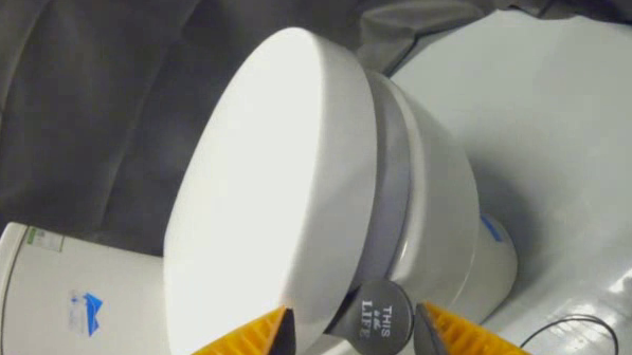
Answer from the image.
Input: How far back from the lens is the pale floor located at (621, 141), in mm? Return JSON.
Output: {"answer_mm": 374}
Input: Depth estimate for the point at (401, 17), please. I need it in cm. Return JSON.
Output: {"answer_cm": 83.5}
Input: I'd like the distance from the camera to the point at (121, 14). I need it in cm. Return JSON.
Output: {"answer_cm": 64.9}
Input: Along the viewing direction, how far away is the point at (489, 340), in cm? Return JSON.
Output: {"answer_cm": 9.9}
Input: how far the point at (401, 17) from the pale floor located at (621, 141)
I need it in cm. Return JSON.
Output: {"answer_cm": 69.3}
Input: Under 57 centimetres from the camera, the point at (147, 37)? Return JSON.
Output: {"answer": false}
